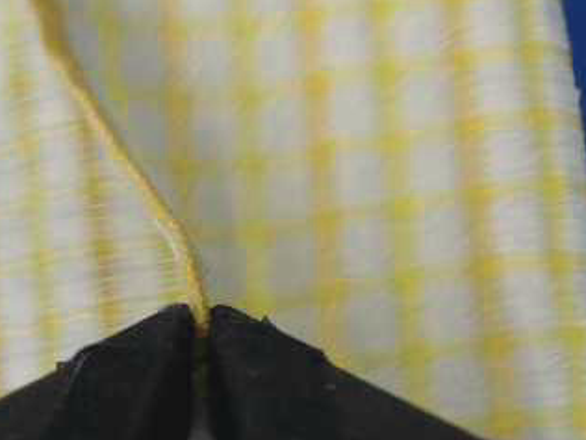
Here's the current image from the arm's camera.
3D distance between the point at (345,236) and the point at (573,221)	0.039m
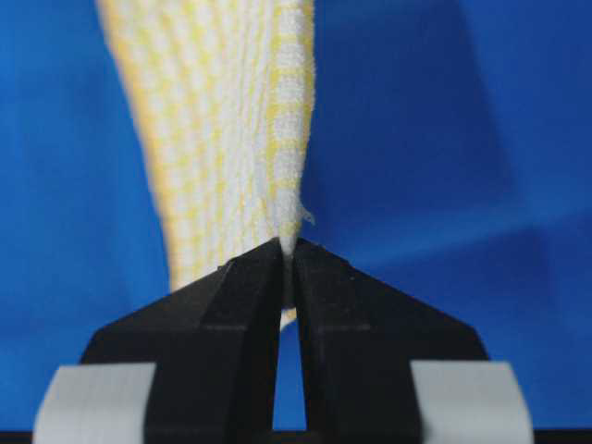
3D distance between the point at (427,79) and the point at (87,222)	0.180m
